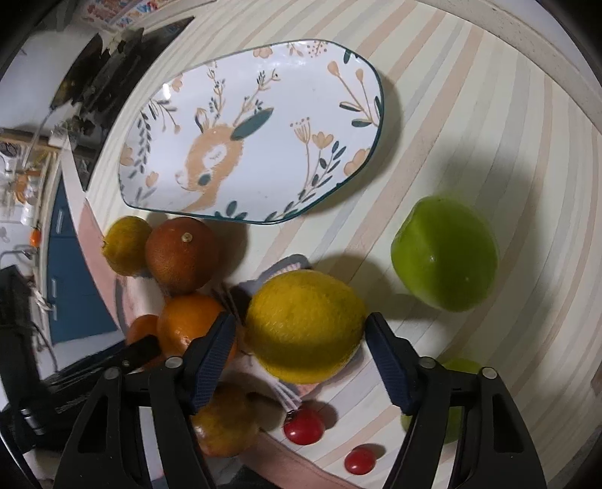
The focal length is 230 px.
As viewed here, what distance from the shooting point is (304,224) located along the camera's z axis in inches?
6.14

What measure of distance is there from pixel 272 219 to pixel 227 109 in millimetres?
127

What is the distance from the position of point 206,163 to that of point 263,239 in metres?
0.086

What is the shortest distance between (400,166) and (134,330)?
25.1 centimetres

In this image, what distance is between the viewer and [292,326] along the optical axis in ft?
0.327

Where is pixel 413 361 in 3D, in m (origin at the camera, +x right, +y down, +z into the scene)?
(0.041, 0.038, 0.070)

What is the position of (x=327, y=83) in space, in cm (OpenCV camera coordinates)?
(2.2, -12.9, 13.8)

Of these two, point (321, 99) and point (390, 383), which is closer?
point (390, 383)

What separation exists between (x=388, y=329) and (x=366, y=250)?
0.063 m

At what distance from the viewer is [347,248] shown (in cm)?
14.7

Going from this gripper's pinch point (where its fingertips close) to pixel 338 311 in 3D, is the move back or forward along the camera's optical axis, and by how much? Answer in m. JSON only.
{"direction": "back", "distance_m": 0.027}

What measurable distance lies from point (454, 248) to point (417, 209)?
2.6 centimetres

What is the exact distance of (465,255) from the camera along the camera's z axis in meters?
0.080

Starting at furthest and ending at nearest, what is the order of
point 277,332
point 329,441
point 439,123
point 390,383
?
1. point 329,441
2. point 439,123
3. point 277,332
4. point 390,383

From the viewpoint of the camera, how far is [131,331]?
165 millimetres

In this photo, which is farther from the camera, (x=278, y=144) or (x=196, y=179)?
(x=196, y=179)

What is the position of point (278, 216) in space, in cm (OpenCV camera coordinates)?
(-1.2, -2.2, 13.1)

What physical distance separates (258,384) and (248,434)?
4.5cm

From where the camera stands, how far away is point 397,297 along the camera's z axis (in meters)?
0.136

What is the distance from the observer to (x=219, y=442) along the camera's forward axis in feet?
0.390

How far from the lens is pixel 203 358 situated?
73 mm

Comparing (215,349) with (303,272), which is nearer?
(215,349)

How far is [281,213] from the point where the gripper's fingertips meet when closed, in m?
0.062

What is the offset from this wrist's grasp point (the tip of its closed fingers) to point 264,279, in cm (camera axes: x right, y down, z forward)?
(-2.6, -2.0, 3.6)

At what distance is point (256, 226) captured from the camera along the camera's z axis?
0.168m

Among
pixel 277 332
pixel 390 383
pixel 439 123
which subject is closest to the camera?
pixel 390 383

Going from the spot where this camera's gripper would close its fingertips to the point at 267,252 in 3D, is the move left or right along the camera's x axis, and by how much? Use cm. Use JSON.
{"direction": "left", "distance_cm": 2.4}
